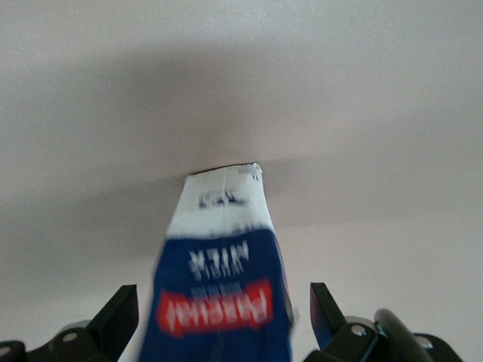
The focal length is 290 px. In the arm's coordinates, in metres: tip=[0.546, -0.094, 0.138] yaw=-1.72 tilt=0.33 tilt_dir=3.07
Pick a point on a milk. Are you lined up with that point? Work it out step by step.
Milk: at (219, 290)
Spot straight below the gripper: (224, 288)
Error right in the image ≈ -0.002 m
Error up in the image ≈ 0.011 m
Image right, in the arm's axes = (cos(yaw), sin(yaw)) = (cos(-1.72), sin(-1.72)) = (-0.149, -0.989)
Image up, in the arm's axes = (-sin(yaw), cos(yaw)) = (0.989, -0.149)
Move = error right × image right + error up × image up = -0.002 × (-0.149, -0.989) + 0.011 × (0.989, -0.149) = (0.011, 0.000) m
New position = tip + move = (0.546, -0.094) + (0.011, 0.000) = (0.557, -0.094) m
Length of the move = √(0.011² + 0.000²) = 0.011 m
Lined up (within 0.02 m)? 0.011 < 0.02, so yes
